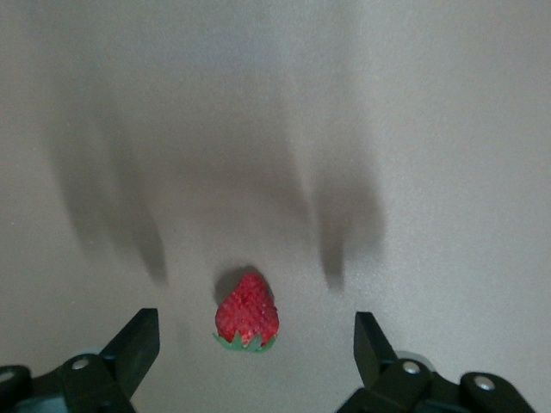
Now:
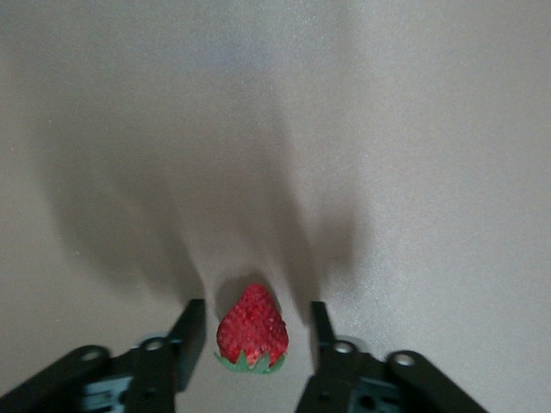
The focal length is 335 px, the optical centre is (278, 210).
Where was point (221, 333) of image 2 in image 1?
[219, 316]
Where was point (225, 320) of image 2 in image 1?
[222, 305]
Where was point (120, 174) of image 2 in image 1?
[131, 173]
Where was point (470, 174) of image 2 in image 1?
[444, 179]
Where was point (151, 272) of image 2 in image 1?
[158, 261]
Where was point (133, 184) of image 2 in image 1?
[142, 182]
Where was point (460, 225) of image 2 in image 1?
[434, 225]
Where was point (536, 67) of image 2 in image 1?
[504, 85]
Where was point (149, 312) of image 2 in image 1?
[155, 297]
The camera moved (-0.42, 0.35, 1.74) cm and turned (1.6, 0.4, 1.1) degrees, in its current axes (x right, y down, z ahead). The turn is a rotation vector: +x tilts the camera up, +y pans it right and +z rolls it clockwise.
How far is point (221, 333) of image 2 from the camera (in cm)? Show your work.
In image 1: (219, 316)
Lens distortion: small
Corrected for the turn = (219, 316) rotated by (-1.6, -0.4, -1.1) degrees = (218, 328)
Shift in y = 328 − 333 = -5 px, too small to triangulate
Depth by eye ≈ 13.8 cm
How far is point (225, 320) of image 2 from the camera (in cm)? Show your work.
In image 1: (222, 305)
Lens distortion: small
Corrected for the turn = (222, 305) rotated by (-1.6, -0.4, -1.1) degrees = (221, 316)
Shift in x = 221 − 225 = -4 px, too small to triangulate
Depth by eye ≈ 14.2 cm
